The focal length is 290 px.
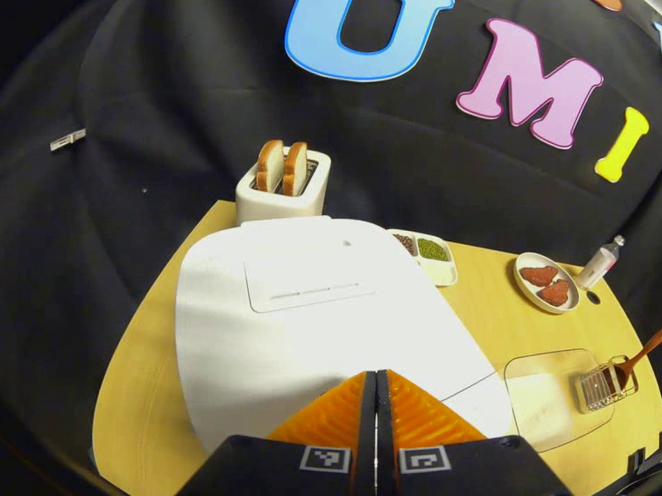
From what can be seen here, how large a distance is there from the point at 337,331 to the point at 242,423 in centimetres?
10.1

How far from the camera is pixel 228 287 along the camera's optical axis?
217mm

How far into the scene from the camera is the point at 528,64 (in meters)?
0.371

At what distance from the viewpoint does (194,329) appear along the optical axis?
0.180 m

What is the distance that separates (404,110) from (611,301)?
0.866 metres

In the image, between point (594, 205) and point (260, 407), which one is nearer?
point (260, 407)

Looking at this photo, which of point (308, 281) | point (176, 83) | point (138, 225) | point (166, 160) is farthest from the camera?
point (138, 225)

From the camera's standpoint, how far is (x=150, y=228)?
688 mm

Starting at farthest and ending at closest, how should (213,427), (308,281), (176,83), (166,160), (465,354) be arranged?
(166,160) > (176,83) > (308,281) > (465,354) > (213,427)

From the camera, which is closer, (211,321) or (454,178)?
(211,321)

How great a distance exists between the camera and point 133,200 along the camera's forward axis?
612mm

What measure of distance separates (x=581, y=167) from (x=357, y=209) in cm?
65.0

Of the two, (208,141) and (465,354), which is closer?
(465,354)

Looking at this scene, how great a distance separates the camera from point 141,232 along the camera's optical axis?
2.185 ft

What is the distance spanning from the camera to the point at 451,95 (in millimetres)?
464

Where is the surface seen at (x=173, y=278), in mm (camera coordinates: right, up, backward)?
(-275, -58, -436)

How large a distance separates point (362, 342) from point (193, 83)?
62.9 centimetres

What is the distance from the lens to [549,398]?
11.76 inches

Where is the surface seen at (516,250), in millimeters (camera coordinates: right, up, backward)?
(566, -10, -736)

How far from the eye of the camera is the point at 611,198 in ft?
1.869

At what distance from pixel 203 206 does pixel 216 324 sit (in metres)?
0.575

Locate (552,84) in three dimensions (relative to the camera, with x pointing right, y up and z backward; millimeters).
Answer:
(484, 434, -386)

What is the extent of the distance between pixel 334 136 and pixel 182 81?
378mm
